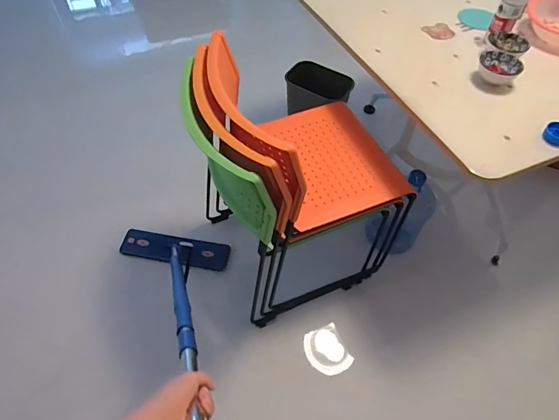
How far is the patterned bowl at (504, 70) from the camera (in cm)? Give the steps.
Edge pixels: (478, 67), (524, 67)
Actual span: about 12.4 cm
Span in pixels = 524 - 478 = 46 px
Focal length: about 390 px
Distance = focal length * actual span / span in pixels = 390 * 12.4 / 46 = 105.1 cm
